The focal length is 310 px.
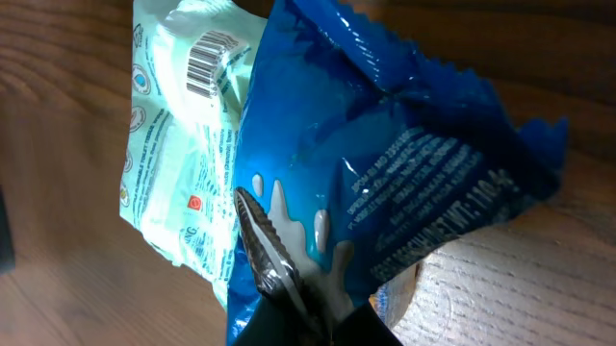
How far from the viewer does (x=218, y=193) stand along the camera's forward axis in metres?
0.110

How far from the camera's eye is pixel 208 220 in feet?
0.385

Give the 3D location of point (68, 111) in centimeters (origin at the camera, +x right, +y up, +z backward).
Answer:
(-16.6, 4.3, -21.7)

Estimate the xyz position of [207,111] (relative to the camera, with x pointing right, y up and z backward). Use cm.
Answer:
(-3.2, 2.0, -10.3)

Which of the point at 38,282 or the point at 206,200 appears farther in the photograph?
the point at 38,282

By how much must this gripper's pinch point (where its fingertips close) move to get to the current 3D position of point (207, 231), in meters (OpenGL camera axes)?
(-0.037, 0.012, -0.024)

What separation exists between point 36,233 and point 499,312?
1.271 feet

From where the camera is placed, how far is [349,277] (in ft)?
0.198

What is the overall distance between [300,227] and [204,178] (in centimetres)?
6.3

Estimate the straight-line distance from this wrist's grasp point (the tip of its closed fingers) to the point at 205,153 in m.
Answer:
0.057

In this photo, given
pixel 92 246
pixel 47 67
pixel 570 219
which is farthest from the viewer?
pixel 92 246

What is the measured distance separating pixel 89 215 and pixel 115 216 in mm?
41

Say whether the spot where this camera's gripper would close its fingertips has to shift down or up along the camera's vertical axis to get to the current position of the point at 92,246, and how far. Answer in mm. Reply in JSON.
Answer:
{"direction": "down", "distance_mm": 24}

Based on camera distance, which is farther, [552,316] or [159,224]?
[159,224]

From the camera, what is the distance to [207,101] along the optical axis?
0.330 feet

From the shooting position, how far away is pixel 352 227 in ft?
0.199

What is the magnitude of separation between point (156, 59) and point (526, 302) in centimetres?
14.5

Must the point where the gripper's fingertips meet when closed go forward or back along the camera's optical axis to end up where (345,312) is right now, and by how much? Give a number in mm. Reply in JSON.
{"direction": "back", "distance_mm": 33}

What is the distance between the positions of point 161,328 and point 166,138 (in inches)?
6.32

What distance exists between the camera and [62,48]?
20.3 centimetres

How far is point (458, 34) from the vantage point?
8.8 cm

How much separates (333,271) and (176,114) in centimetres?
8.7

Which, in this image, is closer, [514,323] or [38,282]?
[514,323]

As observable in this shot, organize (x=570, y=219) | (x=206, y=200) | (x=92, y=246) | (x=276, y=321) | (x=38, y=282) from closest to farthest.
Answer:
(x=276, y=321) → (x=570, y=219) → (x=206, y=200) → (x=92, y=246) → (x=38, y=282)

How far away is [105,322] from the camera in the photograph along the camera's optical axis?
263 millimetres

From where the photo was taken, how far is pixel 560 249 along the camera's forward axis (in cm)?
8.6

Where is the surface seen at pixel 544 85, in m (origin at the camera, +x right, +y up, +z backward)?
(0.063, 0.023, -0.081)
